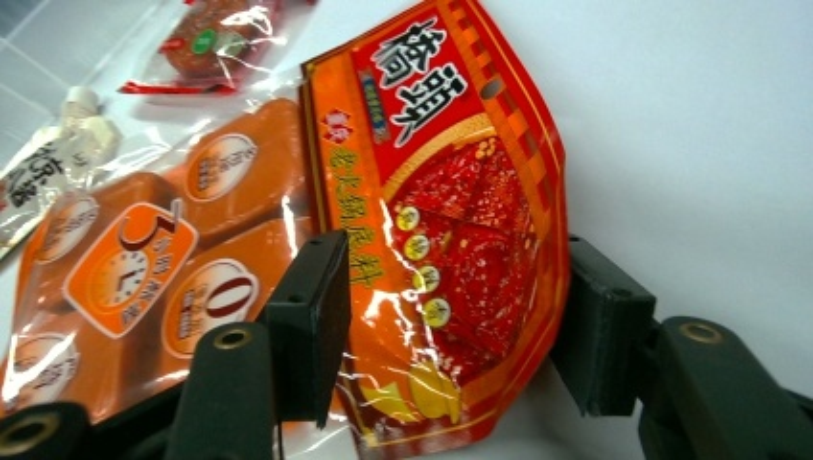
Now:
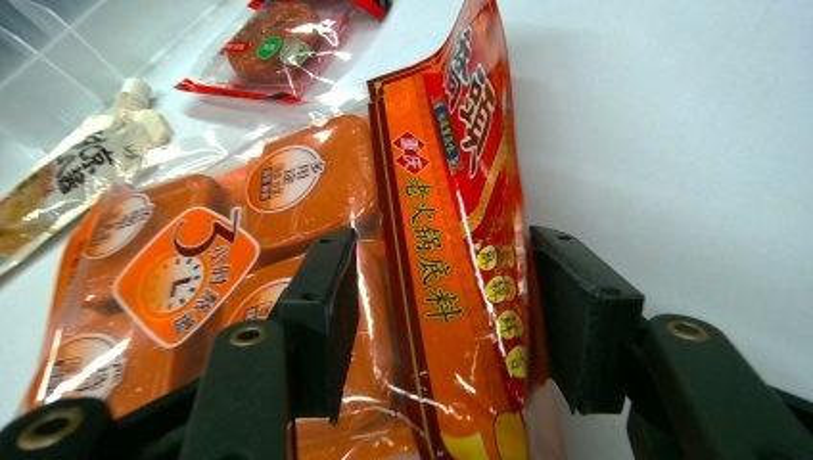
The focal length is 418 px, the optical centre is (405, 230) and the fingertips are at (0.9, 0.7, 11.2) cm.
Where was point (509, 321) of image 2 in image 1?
[427, 276]
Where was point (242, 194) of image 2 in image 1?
[181, 186]
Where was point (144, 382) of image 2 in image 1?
[96, 373]
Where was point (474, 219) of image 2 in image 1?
[396, 183]
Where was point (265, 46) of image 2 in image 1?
[200, 41]
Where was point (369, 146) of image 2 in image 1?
[297, 126]
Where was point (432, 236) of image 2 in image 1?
[356, 205]
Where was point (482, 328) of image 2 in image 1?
[400, 285]
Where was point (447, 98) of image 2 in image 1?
[378, 72]
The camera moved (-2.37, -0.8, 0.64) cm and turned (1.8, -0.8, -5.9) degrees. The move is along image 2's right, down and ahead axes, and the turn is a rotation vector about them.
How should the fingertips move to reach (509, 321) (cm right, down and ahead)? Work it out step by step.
Same point in image 1: (427, 276)
Lens distortion: small
With the camera's turn undone = (427, 276) rotated by (-1.8, 0.8, 5.9) degrees = (427, 292)
Parallax in x = 427 - 509 = -82 px
Pixels from centre = 427 - 405 = 22 px
Depth = (focal length * move right - pixels from centre * move ahead) / parallax = (418 * (-2.37) - 22 * 0.64) / (-82) = (-990.66 - 14.08) / (-82) = -1004.74 / (-82) = 12.3 cm
Right of the camera = (x - centre x) * depth / focal length = (509 - 405) * 12.3 / 418 = 3.1 cm
Down from the camera = (y - centre y) * depth / focal length = (321 - 230) * 12.3 / 418 = 2.7 cm
From the fingertips = (right, down, depth) - fingertips = (3.1, 2.7, 12.3) - (0.9, 0.7, 11.2) = (2.2, 2.0, 1.1) cm
If I closed now, would that point be between the fingertips? no
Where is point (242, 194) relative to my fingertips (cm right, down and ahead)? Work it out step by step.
Same point in image 1: (181, 186)
Lens distortion: small
With the camera's turn undone = (181, 186) rotated by (-1.8, 0.8, 5.9) degrees = (194, 177)
Parallax in x = 194 - 242 = -48 px
Pixels from centre = 194 - 405 = -211 px
Depth = (focal length * move right - pixels from centre * move ahead) / parallax = (418 * (-2.37) - (-211) * 0.64) / (-48) = (-990.66 - (-135.04)) / (-48) = -855.62 / (-48) = 17.8 cm
Right of the camera = (x - centre x) * depth / focal length = (242 - 405) * 17.8 / 418 = -6.9 cm
Down from the camera = (y - centre y) * depth / focal length = (194 - 230) * 17.8 / 418 = -1.5 cm
From the fingertips = (right, down, depth) - fingertips = (-6.9, -1.5, 17.8) - (0.9, 0.7, 11.2) = (-7.8, -2.2, 6.6) cm
If I closed now, would that point be between the fingertips? no
